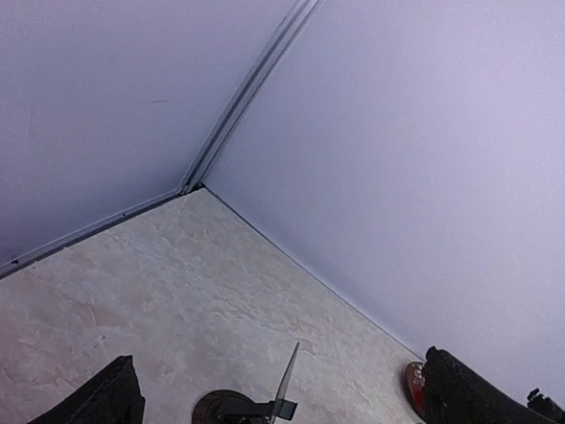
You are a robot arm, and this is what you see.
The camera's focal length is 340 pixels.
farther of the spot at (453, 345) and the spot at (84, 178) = the spot at (453, 345)
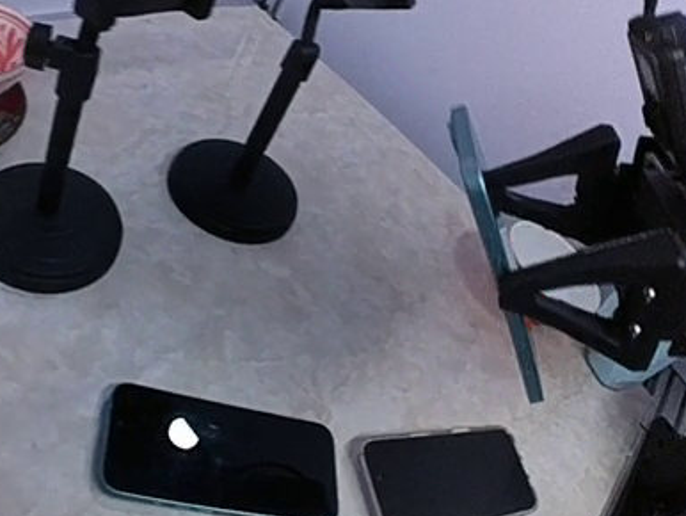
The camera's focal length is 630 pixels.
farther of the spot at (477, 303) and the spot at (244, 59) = the spot at (244, 59)
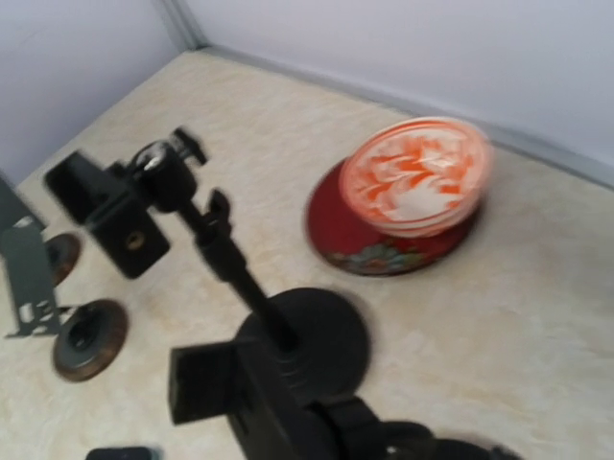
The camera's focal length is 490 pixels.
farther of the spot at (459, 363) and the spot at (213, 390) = the spot at (459, 363)
